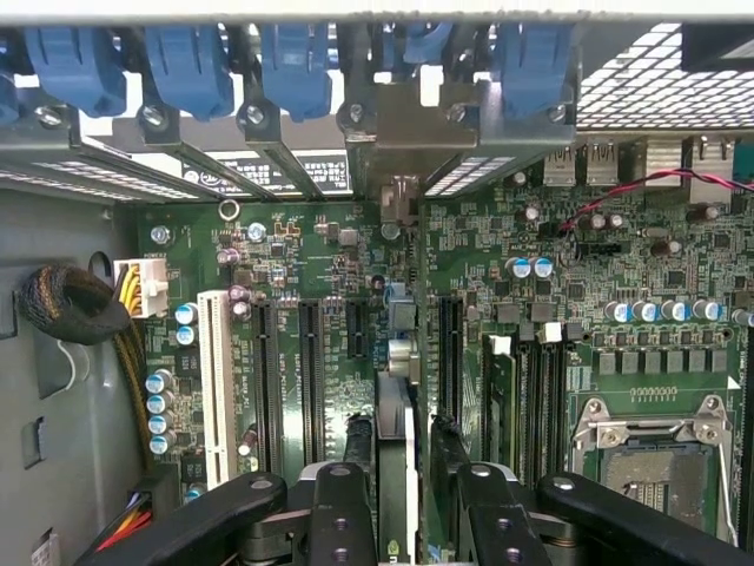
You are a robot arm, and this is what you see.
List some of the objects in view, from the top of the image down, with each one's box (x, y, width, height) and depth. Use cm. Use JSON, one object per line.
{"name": "blue plastic clip", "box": [404, 22, 48, 42], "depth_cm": 8.3}
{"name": "blue plastic clip", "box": [259, 24, 73, 99], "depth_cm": 8.1}
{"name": "blue plastic clip", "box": [492, 24, 82, 95], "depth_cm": 8.0}
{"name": "blue plastic clip", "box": [145, 25, 89, 96], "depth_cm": 7.9}
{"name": "blue plastic clip", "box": [25, 27, 101, 91], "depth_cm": 7.9}
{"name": "red and black wire", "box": [560, 169, 194, 64], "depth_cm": 19.8}
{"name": "green motherboard", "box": [139, 182, 615, 379], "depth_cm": 21.0}
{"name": "white power connector", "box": [113, 258, 55, 60], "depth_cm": 18.6}
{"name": "black cable bundle", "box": [19, 265, 133, 203], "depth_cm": 14.4}
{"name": "white expansion slot", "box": [197, 290, 40, 199], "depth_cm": 19.3}
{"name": "black memory slot", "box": [438, 297, 25, 125], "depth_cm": 20.5}
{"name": "black memory slot", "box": [345, 298, 24, 60], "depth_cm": 20.4}
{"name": "black memory slot", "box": [298, 301, 27, 164], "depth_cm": 20.7}
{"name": "black memory slot", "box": [251, 302, 32, 172], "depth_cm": 20.3}
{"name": "black memory slot", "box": [479, 335, 21, 126], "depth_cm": 20.9}
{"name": "black memory slot", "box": [515, 342, 23, 144], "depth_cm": 21.2}
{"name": "black memory slot", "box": [545, 342, 23, 132], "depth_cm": 20.9}

